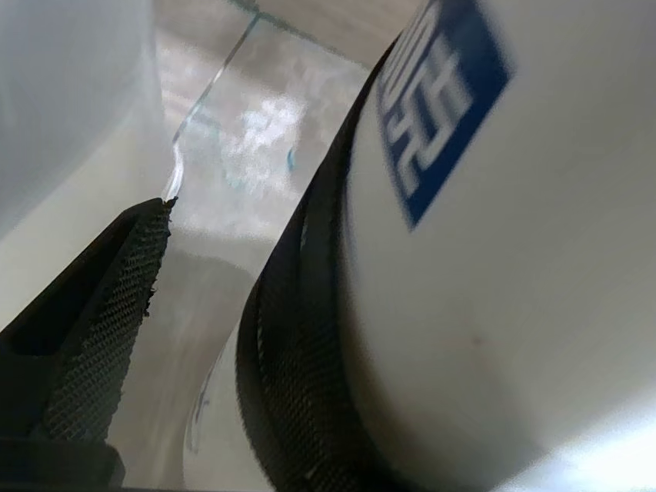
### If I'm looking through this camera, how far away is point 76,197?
260 mm

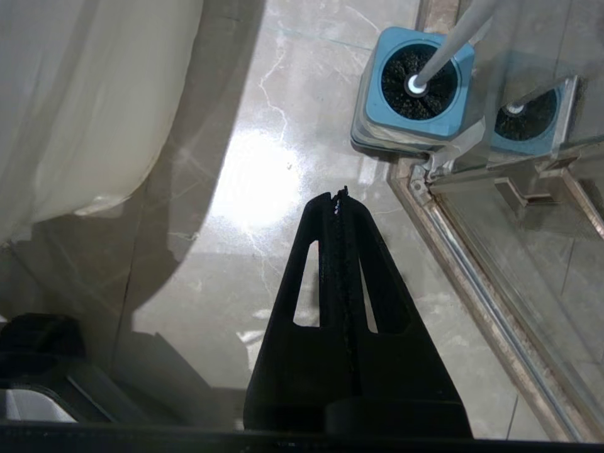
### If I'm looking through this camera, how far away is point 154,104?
481 mm

